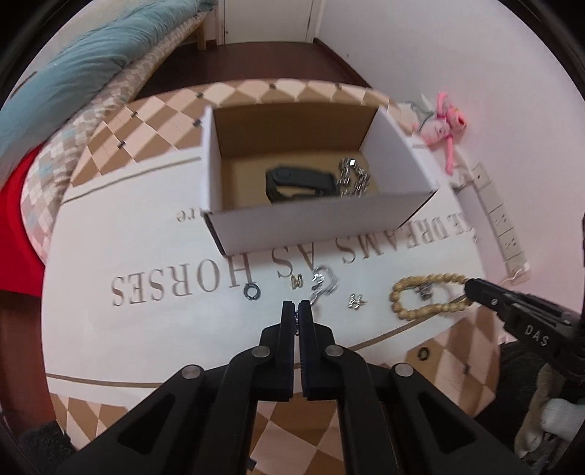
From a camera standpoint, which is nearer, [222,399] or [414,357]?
[222,399]

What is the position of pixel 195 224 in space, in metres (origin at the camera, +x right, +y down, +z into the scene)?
(-0.092, -0.022, 0.195)

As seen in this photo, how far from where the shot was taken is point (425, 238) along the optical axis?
0.723 feet

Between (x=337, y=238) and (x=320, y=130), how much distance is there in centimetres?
11.9

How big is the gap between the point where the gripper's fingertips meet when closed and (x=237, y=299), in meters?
0.064

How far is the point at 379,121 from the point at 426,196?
10.4cm

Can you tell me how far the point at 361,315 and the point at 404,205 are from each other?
100 mm

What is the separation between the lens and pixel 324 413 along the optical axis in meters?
0.145

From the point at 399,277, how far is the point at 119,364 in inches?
10.88

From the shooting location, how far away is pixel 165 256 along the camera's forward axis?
0.179 m

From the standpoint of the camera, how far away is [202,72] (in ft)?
3.550

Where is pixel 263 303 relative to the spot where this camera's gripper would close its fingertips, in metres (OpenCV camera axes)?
(-0.024, 0.009, 0.045)

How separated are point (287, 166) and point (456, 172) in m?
0.817

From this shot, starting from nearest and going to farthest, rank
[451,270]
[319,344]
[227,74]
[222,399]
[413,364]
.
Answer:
1. [222,399]
2. [319,344]
3. [413,364]
4. [451,270]
5. [227,74]

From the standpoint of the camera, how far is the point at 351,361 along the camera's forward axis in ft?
0.234

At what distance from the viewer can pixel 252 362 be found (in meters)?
0.071

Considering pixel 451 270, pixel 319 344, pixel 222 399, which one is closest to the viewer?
pixel 222 399

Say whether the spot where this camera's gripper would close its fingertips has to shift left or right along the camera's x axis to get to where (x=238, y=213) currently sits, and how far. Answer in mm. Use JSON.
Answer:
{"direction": "left", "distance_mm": 33}

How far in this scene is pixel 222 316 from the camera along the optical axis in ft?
0.549

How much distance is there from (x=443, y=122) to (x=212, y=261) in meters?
0.863

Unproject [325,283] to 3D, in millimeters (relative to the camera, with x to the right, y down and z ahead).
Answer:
(27, 30, 188)

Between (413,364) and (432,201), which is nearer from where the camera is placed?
(413,364)

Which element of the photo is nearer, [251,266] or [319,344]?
[319,344]

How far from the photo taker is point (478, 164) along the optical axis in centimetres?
55.8

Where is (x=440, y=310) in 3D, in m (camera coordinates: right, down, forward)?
(0.146, 0.062, 0.183)

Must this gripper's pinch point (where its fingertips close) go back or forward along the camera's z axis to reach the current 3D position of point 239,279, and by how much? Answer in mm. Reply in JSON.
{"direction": "forward", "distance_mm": 50}

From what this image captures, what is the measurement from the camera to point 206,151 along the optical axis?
14.0 cm
